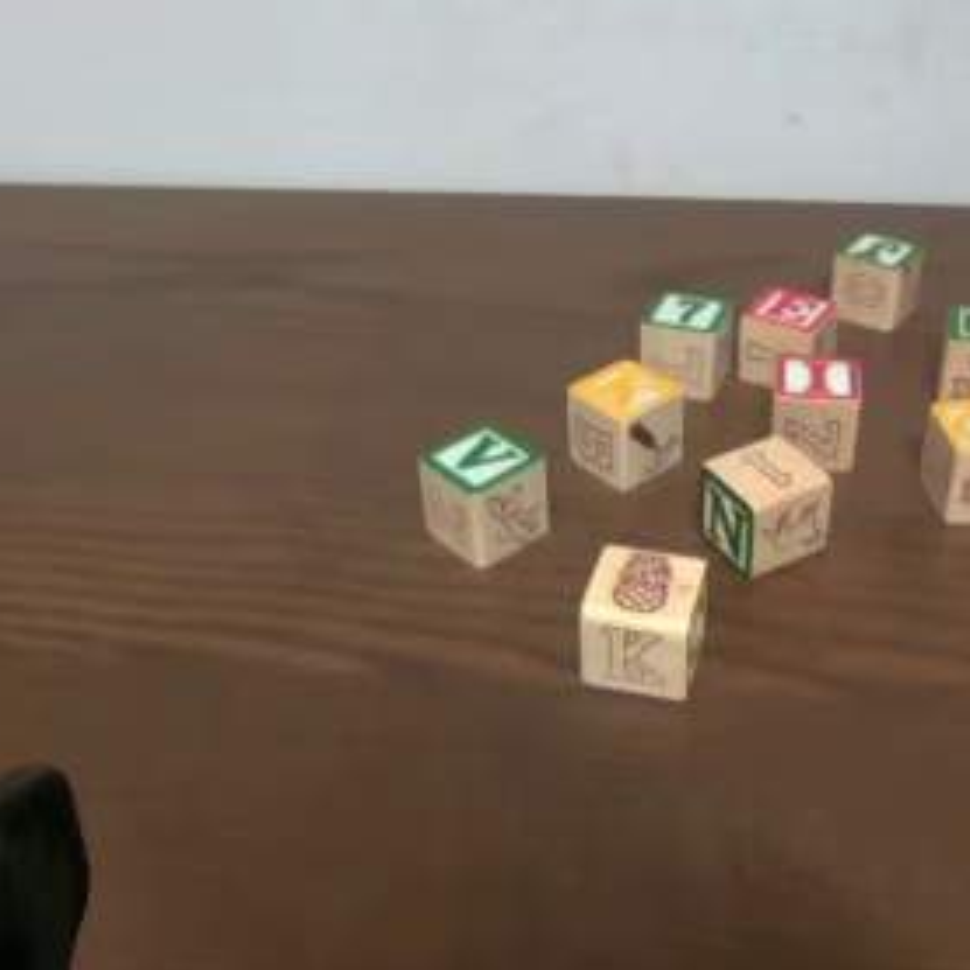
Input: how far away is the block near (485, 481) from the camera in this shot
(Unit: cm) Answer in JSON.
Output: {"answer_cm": 35.4}
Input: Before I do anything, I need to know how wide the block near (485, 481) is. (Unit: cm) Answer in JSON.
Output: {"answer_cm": 4.3}
